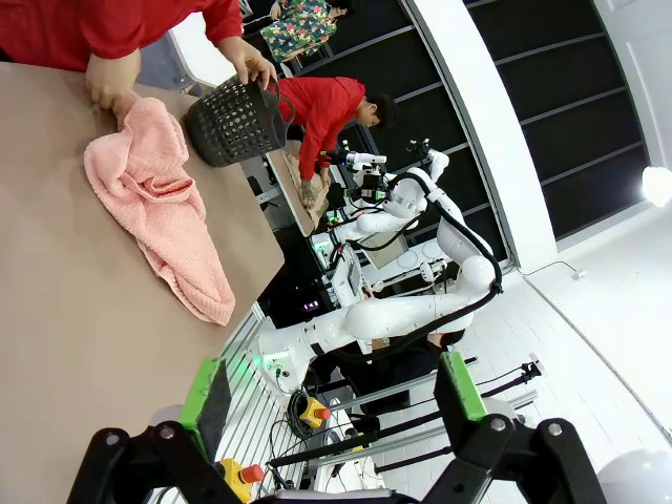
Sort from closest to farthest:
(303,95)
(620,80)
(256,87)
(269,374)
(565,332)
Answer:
(256,87) → (269,374) → (303,95) → (565,332) → (620,80)

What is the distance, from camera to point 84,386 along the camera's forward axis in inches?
14.47

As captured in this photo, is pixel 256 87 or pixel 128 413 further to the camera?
pixel 256 87

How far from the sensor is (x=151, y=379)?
48.5cm

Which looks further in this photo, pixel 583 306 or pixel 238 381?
pixel 583 306

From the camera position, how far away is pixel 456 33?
3.644m

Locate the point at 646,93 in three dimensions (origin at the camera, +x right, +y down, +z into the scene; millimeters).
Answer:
(3705, -1951, 3117)

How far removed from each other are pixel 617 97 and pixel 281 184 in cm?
443.4

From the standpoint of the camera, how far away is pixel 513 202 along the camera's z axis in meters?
4.178

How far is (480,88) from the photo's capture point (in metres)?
3.815

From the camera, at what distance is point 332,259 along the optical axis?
2267mm

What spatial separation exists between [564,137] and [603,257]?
150.2 centimetres

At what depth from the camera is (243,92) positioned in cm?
81.8

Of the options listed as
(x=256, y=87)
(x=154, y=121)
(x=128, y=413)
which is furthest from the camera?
(x=256, y=87)

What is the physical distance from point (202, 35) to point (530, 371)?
61.78 inches

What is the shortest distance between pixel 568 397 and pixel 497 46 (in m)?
3.702

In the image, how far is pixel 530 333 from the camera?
10.645ft

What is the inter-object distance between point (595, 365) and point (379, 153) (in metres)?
3.284

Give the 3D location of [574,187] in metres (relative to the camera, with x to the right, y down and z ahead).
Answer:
(2.965, -0.871, 4.012)

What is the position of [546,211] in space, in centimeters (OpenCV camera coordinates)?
(257.9, -56.5, 413.7)

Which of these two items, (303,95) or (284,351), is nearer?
(284,351)

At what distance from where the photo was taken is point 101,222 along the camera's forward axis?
1.644 feet

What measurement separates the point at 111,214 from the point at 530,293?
4.166m
